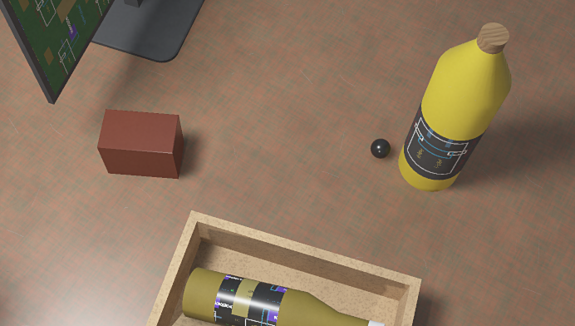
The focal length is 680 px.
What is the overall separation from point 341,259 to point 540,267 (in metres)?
0.292

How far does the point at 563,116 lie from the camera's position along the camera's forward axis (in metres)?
1.040

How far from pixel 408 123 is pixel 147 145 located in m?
0.390

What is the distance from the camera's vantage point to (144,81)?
1037 millimetres

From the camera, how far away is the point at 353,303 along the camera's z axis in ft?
2.935

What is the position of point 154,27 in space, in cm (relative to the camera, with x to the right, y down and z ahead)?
(-21.2, -21.6, 107.1)

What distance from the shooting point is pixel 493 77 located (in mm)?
746

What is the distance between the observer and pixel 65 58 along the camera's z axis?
0.875 metres

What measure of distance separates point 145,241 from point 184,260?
0.310 feet

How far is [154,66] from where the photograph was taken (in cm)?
105.0

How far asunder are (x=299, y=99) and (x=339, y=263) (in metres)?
0.296

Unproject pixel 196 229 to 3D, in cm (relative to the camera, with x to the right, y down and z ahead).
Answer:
(-11.7, 8.6, 87.3)

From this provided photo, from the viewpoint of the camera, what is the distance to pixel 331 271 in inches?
34.49

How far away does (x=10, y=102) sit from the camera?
1.011 meters

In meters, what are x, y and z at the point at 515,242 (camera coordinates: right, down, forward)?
(0.316, 0.110, 0.946)

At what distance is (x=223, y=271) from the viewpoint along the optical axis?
2.974ft
